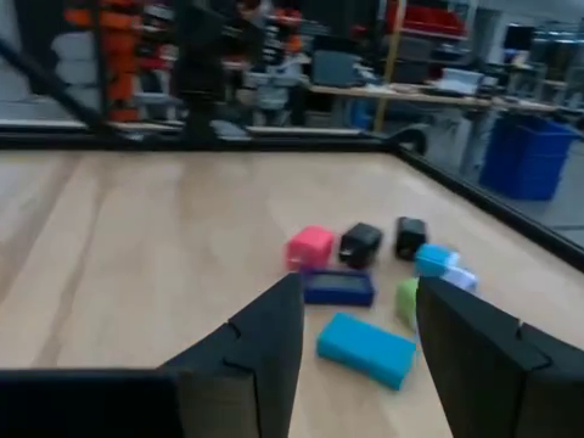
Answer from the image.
Along the camera's viewing axis, the spot at pixel [534, 180] is 3060mm out.
The spot at pixel [497, 180] lies at roughly 3232mm from the camera.
The spot at pixel [158, 208] has a depth from the camera of 468mm.
Of the spot at pixel [156, 295] and the spot at pixel [483, 125], the one farther from the camera is the spot at pixel [483, 125].
